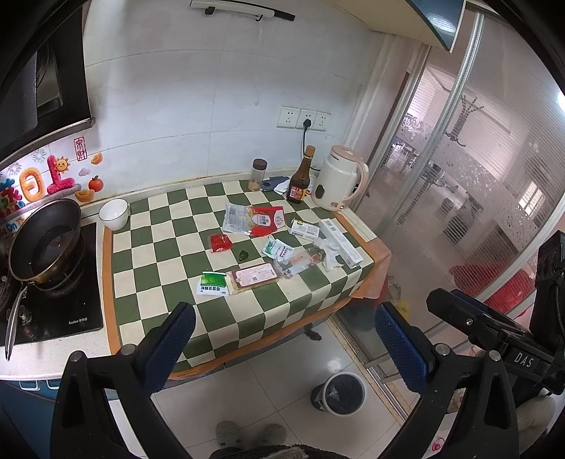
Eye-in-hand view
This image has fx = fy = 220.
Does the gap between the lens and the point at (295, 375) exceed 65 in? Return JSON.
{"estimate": false}
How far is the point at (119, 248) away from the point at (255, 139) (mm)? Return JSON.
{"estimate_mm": 621}
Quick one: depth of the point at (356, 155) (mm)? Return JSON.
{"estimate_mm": 750}
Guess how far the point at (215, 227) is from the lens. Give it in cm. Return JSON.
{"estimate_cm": 66.3}
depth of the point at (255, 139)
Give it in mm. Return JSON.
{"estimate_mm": 770}
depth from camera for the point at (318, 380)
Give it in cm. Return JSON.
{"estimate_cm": 107.5}
